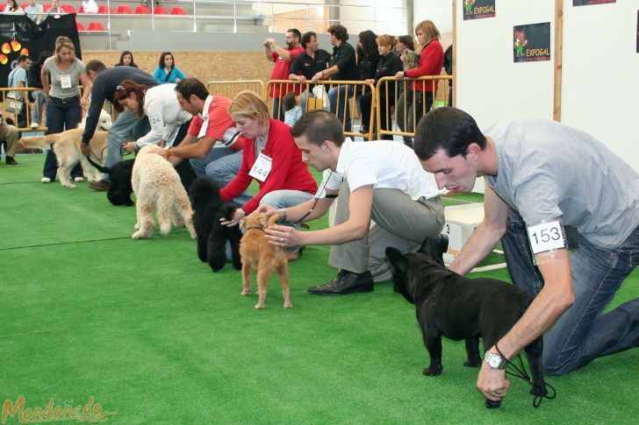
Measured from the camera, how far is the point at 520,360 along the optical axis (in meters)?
2.94

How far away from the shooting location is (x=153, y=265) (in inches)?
205

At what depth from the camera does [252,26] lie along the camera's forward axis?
21.0 meters

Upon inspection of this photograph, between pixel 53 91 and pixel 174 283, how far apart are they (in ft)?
19.6

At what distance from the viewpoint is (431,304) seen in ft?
9.46

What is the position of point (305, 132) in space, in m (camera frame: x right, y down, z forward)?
(-0.07, -0.41, 3.75)

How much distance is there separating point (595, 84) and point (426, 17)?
1649 cm

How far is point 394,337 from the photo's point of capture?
3541 mm

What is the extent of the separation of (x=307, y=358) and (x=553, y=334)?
1.06 meters

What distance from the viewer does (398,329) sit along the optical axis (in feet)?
12.0

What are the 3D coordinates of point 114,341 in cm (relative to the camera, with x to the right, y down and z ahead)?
(-101, 63, 359)

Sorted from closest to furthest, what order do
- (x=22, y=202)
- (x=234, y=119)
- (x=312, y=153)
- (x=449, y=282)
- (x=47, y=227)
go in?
1. (x=449, y=282)
2. (x=312, y=153)
3. (x=234, y=119)
4. (x=47, y=227)
5. (x=22, y=202)

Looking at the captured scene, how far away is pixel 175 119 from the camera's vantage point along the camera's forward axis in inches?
275

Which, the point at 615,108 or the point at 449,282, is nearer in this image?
the point at 449,282

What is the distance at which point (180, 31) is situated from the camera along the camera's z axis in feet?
61.5

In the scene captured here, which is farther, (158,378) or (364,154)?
(364,154)

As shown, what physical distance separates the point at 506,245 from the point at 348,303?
4.02 feet

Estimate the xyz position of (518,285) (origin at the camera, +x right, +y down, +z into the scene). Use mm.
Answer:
(868, 318, 3189)

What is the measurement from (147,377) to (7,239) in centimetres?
365

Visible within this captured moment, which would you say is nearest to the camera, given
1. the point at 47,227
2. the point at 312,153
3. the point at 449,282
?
the point at 449,282

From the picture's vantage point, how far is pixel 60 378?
10.2ft

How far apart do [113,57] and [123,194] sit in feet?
34.9
